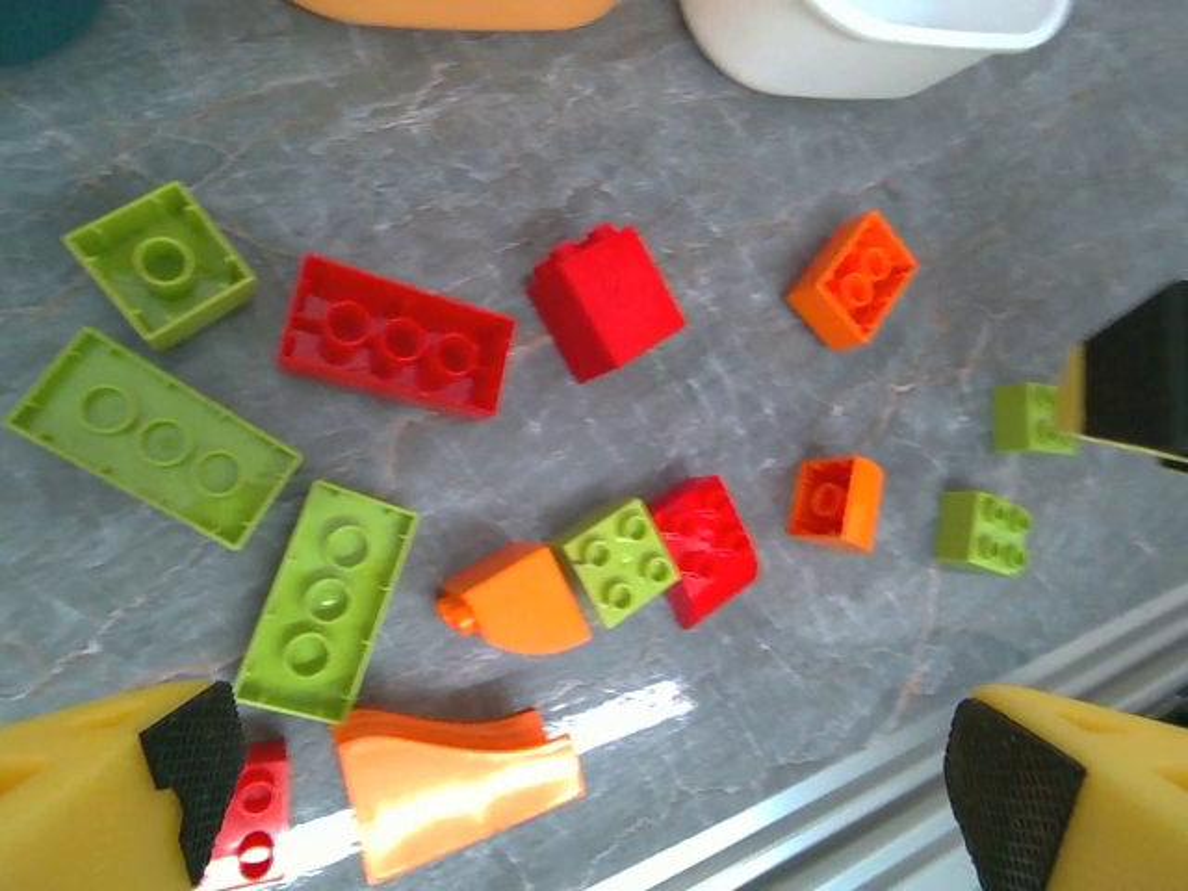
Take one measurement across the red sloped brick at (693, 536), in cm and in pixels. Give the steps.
Real size ≈ 4.5 cm
Endpoints: (671, 490), (725, 604)
Size in the image = √((725 − 671)² + (604 − 490)²) = 126 px
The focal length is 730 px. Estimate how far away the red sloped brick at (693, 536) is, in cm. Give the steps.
Distance = focal length × real size ÷ size in the image = 730 × 4.5 ÷ 126 = 26.1 cm
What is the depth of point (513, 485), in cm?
24.7
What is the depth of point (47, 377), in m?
0.184
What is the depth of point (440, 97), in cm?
24.8
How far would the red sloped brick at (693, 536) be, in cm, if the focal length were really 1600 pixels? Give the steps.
Distance = focal length × real size ÷ size in the image = 1600 × 4.5 ÷ 126 = 57.1 cm
